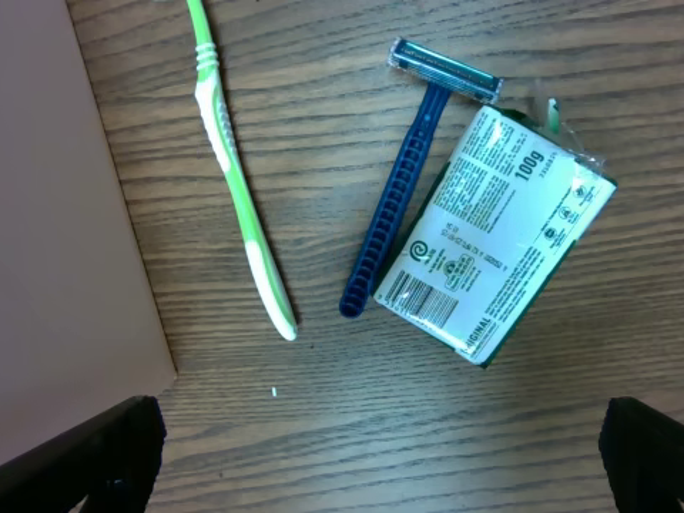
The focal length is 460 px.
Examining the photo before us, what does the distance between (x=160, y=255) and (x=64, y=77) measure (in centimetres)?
8.3

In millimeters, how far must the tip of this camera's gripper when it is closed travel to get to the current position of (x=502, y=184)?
104

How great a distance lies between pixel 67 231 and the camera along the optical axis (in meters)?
0.178

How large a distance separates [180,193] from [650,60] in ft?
0.668

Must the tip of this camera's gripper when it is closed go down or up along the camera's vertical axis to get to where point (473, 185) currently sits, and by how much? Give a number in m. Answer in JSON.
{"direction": "up", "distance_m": 0.060}

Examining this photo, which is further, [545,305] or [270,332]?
[270,332]

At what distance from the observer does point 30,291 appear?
0.158m

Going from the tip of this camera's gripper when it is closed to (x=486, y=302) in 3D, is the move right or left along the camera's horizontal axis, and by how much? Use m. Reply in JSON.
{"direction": "right", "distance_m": 0.049}

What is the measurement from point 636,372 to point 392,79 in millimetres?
166

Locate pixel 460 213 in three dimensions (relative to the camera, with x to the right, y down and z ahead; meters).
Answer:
(0.044, -0.016, 0.168)

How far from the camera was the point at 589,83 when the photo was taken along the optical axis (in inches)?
6.86

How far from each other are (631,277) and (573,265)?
0.025 m

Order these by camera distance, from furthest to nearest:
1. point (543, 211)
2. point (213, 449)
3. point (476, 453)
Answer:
point (213, 449) → point (476, 453) → point (543, 211)

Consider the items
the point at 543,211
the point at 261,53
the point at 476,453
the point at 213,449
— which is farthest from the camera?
the point at 213,449

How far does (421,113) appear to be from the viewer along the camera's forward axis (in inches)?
7.25

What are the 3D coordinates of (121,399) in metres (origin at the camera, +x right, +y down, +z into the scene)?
(-0.089, 0.058, 0.194)

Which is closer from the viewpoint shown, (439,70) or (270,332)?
(439,70)

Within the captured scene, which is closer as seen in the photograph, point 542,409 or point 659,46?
point 659,46

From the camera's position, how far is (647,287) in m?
0.187

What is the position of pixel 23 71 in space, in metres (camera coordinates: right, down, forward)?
(-0.112, -0.065, 0.170)

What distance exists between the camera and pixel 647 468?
0.075 metres

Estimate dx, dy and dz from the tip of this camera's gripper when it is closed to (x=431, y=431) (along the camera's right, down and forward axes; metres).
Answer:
(0.036, 0.050, 0.126)

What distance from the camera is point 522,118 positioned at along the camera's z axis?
0.176 metres

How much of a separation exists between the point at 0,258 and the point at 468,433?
198 mm

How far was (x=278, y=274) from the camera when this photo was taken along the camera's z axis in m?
0.213

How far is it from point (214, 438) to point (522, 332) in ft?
0.536

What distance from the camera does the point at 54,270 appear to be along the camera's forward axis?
170mm
